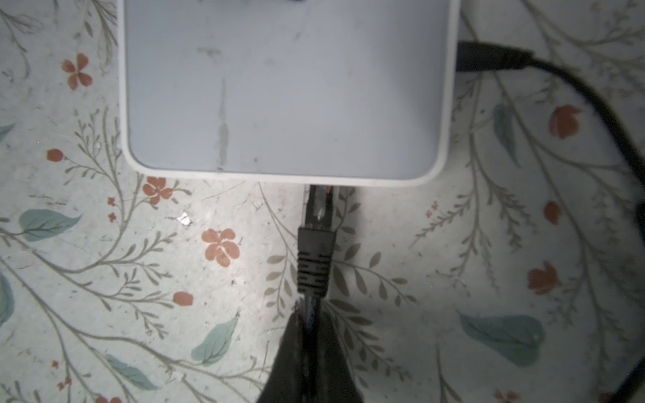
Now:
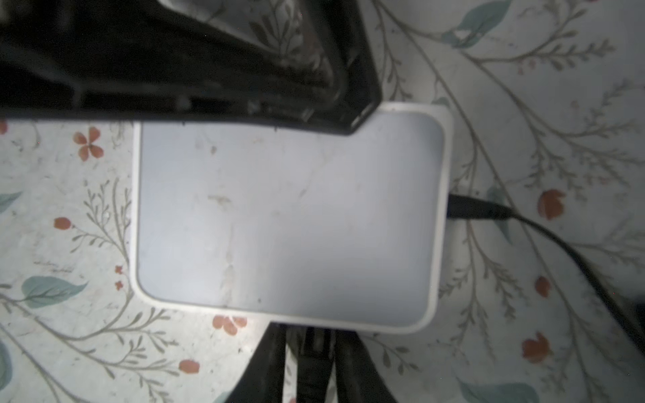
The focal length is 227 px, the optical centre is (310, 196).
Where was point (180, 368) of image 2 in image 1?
[174, 300]
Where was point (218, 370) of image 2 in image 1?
[212, 302]
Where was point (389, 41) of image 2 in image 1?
out of view
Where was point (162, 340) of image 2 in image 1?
[155, 272]
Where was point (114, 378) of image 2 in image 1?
[110, 310]
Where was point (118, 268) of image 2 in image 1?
[110, 200]
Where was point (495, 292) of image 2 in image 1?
[500, 219]
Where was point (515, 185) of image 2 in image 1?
[525, 102]
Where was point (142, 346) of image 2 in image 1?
[137, 278]
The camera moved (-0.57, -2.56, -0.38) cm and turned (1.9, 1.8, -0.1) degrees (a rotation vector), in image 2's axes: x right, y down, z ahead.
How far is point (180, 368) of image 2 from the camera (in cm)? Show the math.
Same point in image 1: (174, 300)
Lens distortion: small, but non-square pixels can throw off triangulation
Estimated depth ≈ 10.2 cm
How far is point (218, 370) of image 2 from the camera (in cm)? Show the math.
Same point in image 1: (212, 302)
Lens distortion: small, but non-square pixels can throw off triangulation
Estimated depth ≈ 10.1 cm
